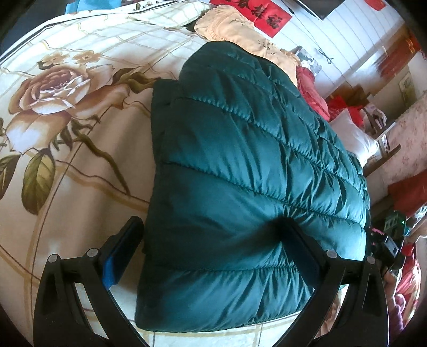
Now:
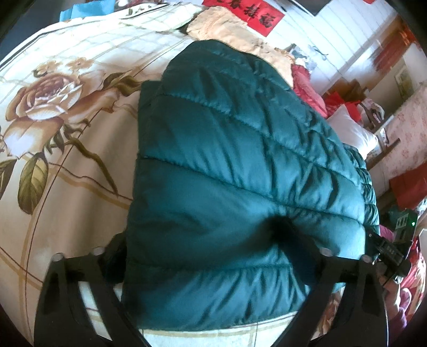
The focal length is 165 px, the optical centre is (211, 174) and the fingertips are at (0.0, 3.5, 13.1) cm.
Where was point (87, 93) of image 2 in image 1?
[95, 87]
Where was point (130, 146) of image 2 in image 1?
[141, 146]
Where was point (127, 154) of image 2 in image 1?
[139, 154]
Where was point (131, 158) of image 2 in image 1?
[143, 159]
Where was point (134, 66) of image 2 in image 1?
[143, 62]
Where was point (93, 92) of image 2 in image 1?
[102, 87]
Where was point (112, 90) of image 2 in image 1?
[122, 86]
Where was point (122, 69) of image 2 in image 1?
[132, 64]
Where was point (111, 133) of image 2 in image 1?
[122, 131]
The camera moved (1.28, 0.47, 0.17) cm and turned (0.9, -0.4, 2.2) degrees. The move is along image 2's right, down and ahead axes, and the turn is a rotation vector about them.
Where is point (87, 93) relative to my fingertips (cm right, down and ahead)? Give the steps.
In image 1: (95, 87)
Lens distortion: too large to triangulate
Depth ≈ 14.4 cm
Right of the camera ≈ -15.7 cm
Down from the camera ≈ -10.3 cm
From the fingertips = (right, down, depth) − fingertips = (-15.7, -10.3, 14.4) − (0.0, 3.5, 13.1) = (-15.7, -13.8, 1.3) cm
Between the fingers? no
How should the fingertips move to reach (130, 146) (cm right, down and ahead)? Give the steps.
In image 1: (141, 146)
Lens distortion: too large to triangulate
Depth ≈ 14.1 cm
Right of the camera ≈ -7.7 cm
Down from the camera ≈ -2.6 cm
From the fingertips = (right, down, depth) − fingertips = (-7.7, -2.6, 14.1) − (0.0, 3.5, 13.1) = (-7.7, -6.1, 1.0) cm
Between the fingers? no
